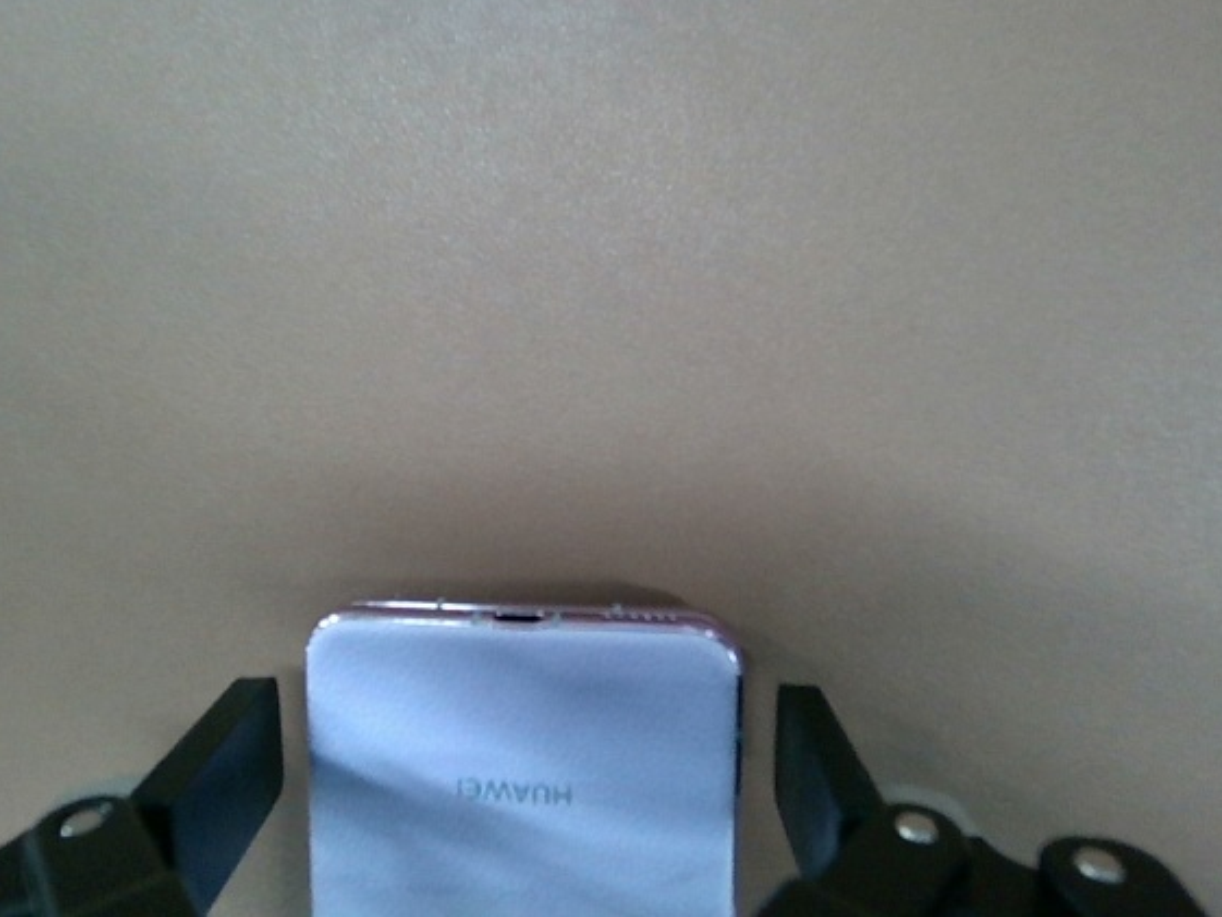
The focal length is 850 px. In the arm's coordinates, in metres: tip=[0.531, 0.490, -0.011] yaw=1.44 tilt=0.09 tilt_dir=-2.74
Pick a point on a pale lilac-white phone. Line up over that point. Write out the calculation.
Pale lilac-white phone: at (521, 759)
Spot straight below the gripper: (535, 704)
Gap right in the image ≈ 0.001 m
Gap up in the image ≈ 0.003 m
Image right, in the arm's axes = (cos(yaw), sin(yaw)) = (cos(1.44), sin(1.44)) = (0.130, 0.991)
Image up, in the arm's axes = (-sin(yaw), cos(yaw)) = (-0.991, 0.130)
Move = gap right × image right + gap up × image up = 0.001 × (0.130, 0.991) + 0.003 × (-0.991, 0.130) = (-0.003, 0.001) m
Target = tip + move = (0.531, 0.490) + (-0.003, 0.001) = (0.528, 0.491) m
Distance to move = √((-0.003)² + 0.001²) = 0.003 m
Lined up to begin with (within 0.02 m)? 0.003 < 0.02, so yes
